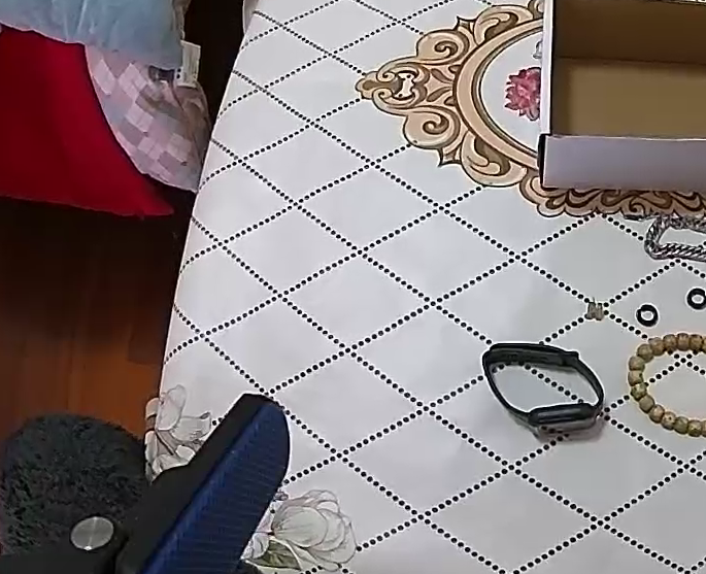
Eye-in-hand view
- Is there an empty white cardboard box in view? (Y/N)
- Y
- Range to the patterned table @ (374,236)? (in mm)
- I'd estimate 438 mm.
